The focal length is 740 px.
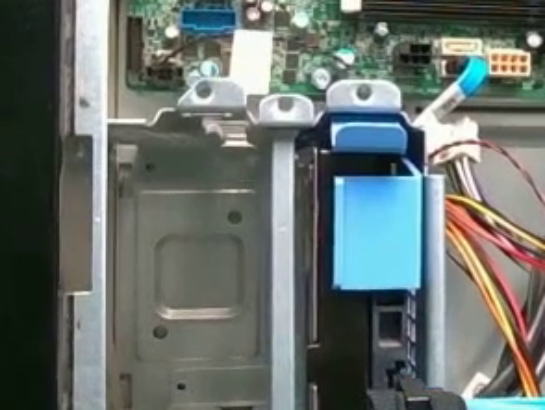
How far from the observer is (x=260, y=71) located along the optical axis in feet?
0.79

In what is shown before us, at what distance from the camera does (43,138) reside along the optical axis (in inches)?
5.83

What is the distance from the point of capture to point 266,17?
30.0 cm

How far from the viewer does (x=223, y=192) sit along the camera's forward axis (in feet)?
1.05

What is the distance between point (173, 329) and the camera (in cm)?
32.2

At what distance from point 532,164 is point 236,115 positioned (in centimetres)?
18.7

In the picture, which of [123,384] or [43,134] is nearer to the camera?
[43,134]

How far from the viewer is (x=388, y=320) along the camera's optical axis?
6.81 inches

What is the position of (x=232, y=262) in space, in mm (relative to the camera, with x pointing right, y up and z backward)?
(-16, -24, -321)

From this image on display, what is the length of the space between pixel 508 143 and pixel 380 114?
174 millimetres

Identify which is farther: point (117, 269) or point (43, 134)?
point (117, 269)

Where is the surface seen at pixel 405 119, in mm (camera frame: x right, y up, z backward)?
(30, 20, -166)

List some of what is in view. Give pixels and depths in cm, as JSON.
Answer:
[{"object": "disk", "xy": [340, 338], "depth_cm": 17.3}, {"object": "drive cage", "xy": [195, 301], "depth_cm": 32.2}]

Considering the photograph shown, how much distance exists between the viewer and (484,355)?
32.5 centimetres

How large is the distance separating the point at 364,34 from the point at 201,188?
0.10m

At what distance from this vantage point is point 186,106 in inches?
6.42

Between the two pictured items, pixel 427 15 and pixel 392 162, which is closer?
pixel 392 162

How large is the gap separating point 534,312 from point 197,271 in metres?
0.14
